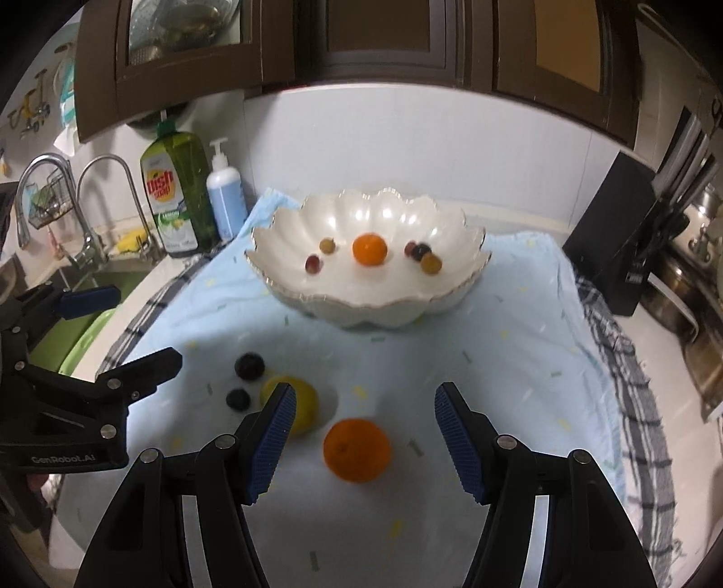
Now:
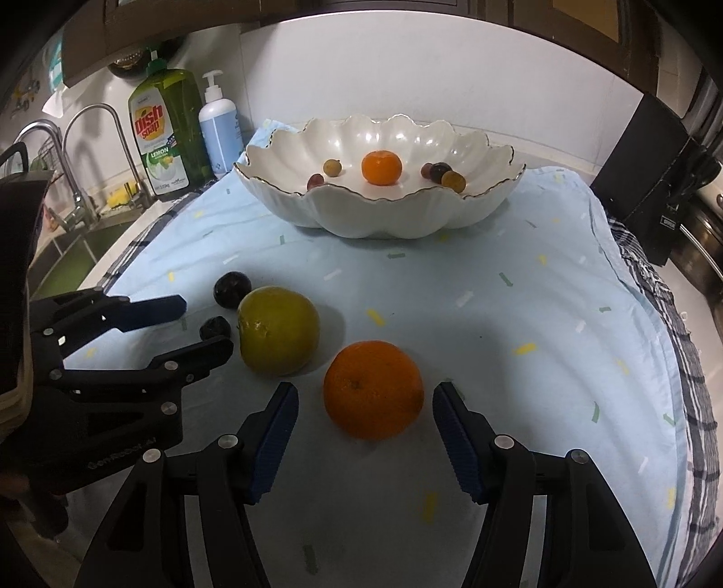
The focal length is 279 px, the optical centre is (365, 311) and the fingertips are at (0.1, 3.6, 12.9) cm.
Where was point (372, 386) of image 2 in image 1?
[356, 449]
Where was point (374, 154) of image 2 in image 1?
[363, 237]
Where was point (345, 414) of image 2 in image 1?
[338, 466]
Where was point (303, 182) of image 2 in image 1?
[302, 261]
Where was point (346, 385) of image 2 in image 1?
[338, 448]
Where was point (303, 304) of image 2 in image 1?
[306, 387]
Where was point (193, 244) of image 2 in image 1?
[209, 315]
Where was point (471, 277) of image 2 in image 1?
[439, 356]
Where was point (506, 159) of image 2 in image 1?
[477, 243]
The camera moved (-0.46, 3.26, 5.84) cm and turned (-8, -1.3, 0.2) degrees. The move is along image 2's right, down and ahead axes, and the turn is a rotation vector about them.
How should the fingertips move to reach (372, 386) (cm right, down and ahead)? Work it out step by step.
Same point in image 1: (356, 449)
Lens distortion: too large to triangulate
Depth by eye ≈ 11.0 cm
Right of the camera = (x - centre x) * depth / focal length = (372 - 365) * 11.0 / 279 = 0.3 cm
Down from the camera = (y - centre y) * depth / focal length = (386 - 311) * 11.0 / 279 = 3.0 cm
Offset = (right, down, depth) - fingertips = (0.3, 3.0, 11.0) - (0.1, 3.6, 12.9) = (0.2, -0.6, -1.9) cm
Between the fingers? maybe
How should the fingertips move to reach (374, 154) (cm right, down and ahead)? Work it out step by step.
Same point in image 1: (363, 237)
Lens distortion: too large to triangulate
Depth by eye ≈ 27.3 cm
Right of the camera ≈ 1.0 cm
Down from the camera ≈ -17.3 cm
Offset = (right, down, depth) - fingertips = (1.0, -17.3, 27.3) - (0.1, 3.6, 12.9) = (0.9, -20.9, 14.4) cm
Between the fingers? no
